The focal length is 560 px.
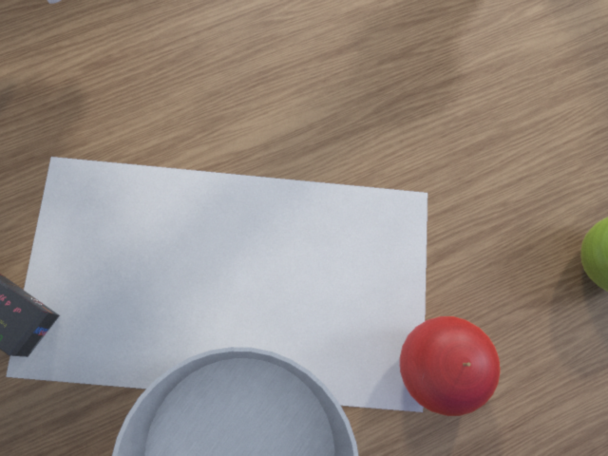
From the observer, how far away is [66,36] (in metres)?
0.554

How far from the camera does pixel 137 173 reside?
523 millimetres

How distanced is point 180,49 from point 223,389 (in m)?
0.334

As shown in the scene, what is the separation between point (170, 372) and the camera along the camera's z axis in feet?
1.278

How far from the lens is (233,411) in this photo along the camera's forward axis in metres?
0.473

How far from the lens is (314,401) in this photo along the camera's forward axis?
480 millimetres

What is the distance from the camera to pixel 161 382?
1.294ft

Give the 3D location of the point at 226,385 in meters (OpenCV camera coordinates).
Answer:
(-0.067, 0.135, 0.478)

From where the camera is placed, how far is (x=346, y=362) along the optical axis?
49.4 cm

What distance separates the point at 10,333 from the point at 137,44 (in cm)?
30.2

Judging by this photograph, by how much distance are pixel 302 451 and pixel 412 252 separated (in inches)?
7.99

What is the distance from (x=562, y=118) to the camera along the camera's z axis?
57.3 centimetres

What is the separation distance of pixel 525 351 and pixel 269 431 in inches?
9.50

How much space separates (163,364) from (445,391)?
23.6 cm

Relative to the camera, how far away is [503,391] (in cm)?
50.0

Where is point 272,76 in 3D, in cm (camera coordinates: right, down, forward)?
(-3.2, -15.2, 56.0)

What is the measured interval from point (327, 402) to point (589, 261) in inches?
10.48

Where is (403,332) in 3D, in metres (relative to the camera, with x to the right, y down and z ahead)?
(0.089, 0.095, 0.505)
